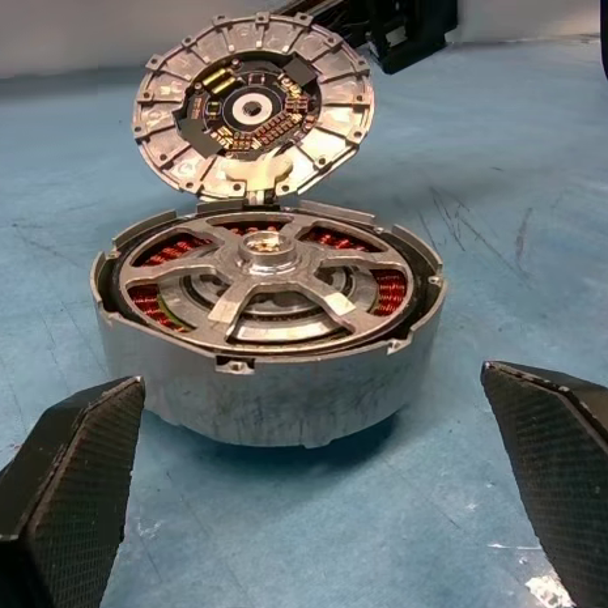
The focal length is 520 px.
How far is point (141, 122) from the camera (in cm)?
19.9
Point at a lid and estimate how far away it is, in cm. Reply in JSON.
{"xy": [255, 107], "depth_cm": 20.3}
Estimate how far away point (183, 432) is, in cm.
13.9
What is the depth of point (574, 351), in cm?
17.0
